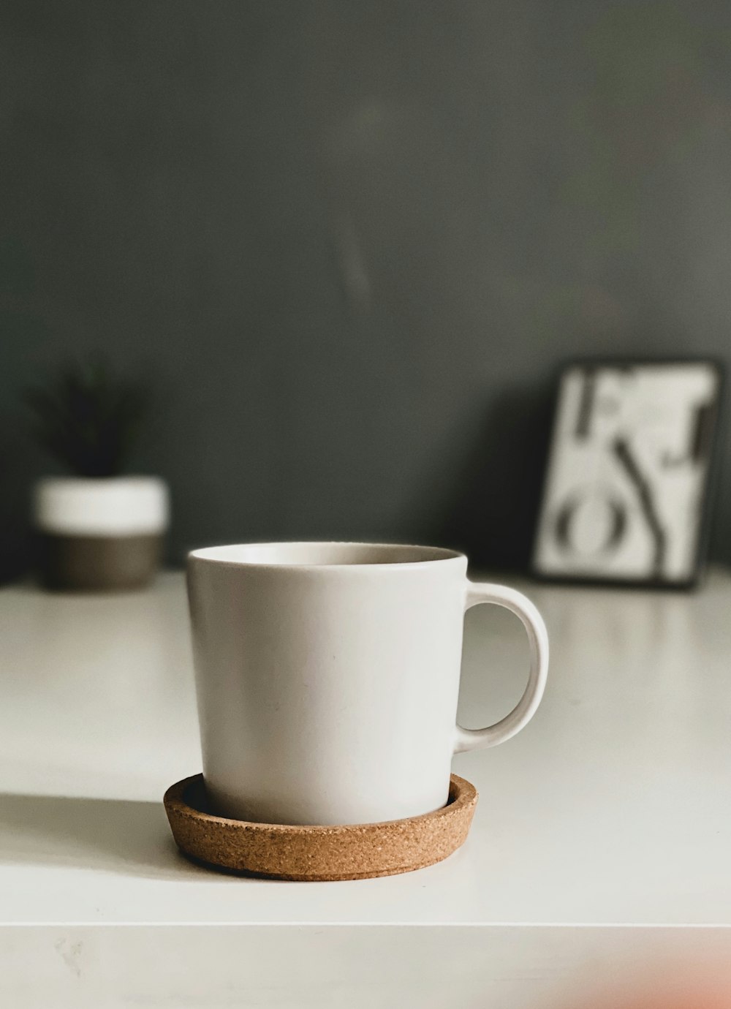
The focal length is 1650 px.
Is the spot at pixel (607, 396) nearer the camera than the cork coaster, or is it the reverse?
Looking at the spot at pixel (607, 396) and the cork coaster, the camera sits closer to the cork coaster.

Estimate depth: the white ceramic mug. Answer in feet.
The estimated depth of the white ceramic mug from the camera is 1.6 ft.

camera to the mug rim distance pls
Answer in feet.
The z-distance from the camera to the mug rim is 1.6 ft.

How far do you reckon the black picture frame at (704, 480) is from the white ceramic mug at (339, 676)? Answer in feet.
The distance separating the black picture frame at (704, 480) and the white ceramic mug at (339, 676) is roughly 2.5 ft.

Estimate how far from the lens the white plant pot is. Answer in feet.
Seen from the camera, the white plant pot lies at a depth of 3.9 ft.

